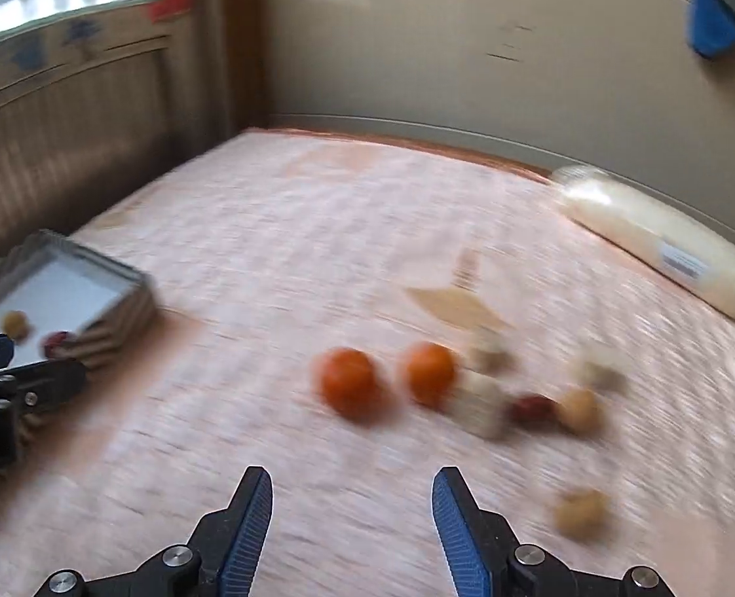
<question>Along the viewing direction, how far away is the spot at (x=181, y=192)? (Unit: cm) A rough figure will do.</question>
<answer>About 45 cm</answer>
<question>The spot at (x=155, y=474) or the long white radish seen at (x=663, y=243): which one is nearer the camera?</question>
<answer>The spot at (x=155, y=474)</answer>
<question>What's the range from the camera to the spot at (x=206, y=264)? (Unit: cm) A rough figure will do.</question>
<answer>About 32 cm</answer>
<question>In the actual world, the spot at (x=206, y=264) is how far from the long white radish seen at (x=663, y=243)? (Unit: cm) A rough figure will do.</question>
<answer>About 43 cm</answer>
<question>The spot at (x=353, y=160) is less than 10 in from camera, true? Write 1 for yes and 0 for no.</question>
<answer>0</answer>
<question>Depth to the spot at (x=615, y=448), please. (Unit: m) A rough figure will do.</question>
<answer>About 0.19 m</answer>
